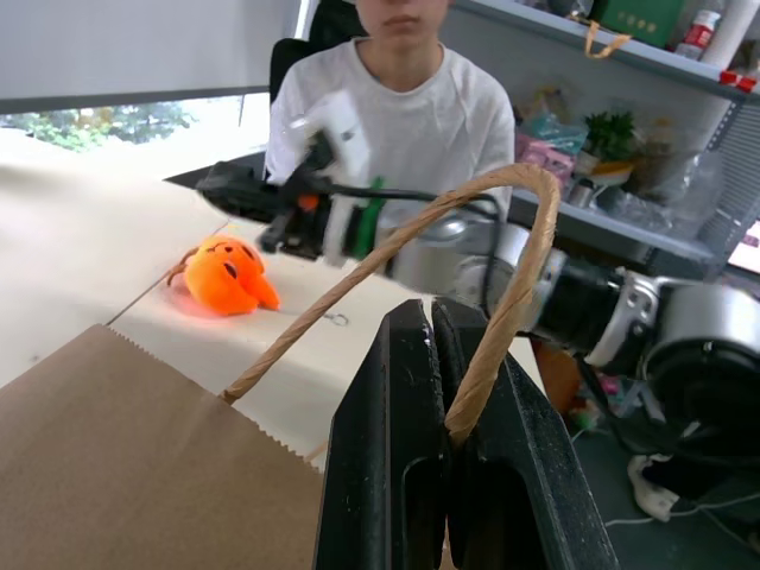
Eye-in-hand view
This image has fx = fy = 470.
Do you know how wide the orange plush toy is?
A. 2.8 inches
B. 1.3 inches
A

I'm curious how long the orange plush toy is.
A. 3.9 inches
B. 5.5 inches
A

